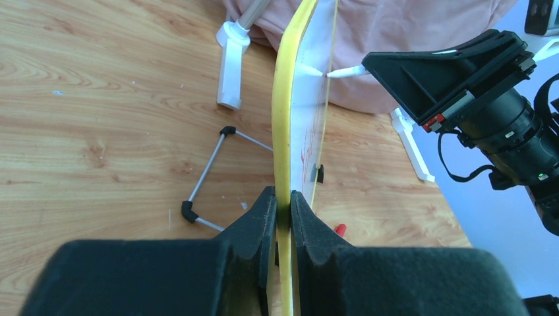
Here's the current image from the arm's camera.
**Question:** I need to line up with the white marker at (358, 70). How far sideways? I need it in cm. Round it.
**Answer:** 7 cm to the right, roughly.

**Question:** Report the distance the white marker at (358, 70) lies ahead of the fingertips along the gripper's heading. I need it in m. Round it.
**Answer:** The white marker at (358, 70): 0.17 m.

